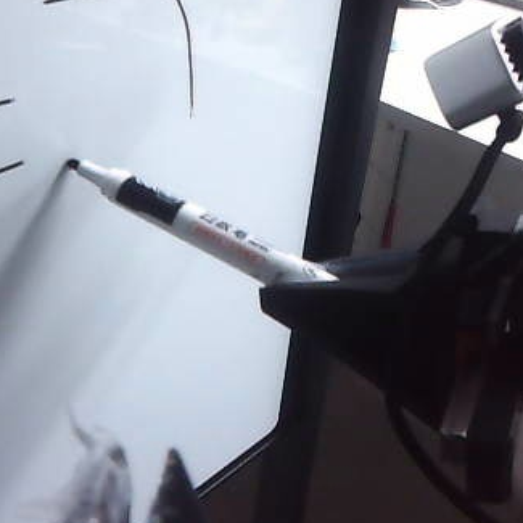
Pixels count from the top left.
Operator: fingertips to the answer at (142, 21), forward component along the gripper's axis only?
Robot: Still 9.9 in.
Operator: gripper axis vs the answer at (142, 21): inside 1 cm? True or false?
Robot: false
